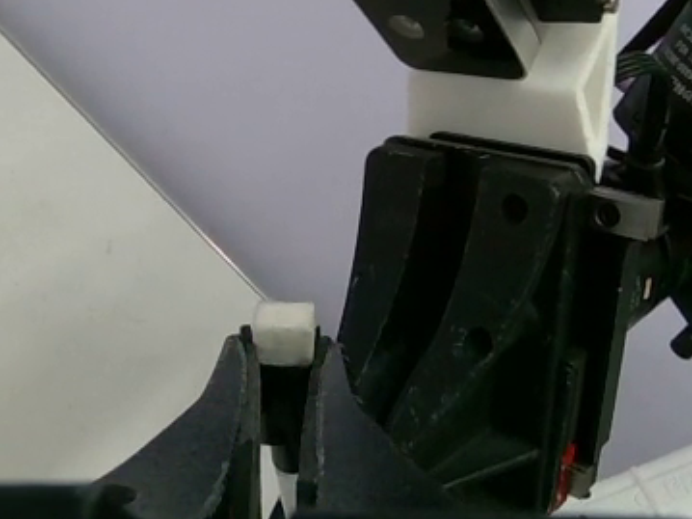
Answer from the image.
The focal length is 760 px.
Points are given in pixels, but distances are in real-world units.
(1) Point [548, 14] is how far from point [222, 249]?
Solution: ~67.3 cm
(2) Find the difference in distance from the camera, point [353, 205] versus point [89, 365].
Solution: The gap is 23.1 cm.
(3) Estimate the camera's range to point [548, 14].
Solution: 18.7 cm.
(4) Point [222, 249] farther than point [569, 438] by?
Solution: Around 62.4 cm deeper.
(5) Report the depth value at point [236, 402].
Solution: It's roughly 10.7 cm from the lens.
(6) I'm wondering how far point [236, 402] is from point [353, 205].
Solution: ~67.8 cm
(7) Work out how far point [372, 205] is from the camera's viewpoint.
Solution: Estimated at 20.5 cm.
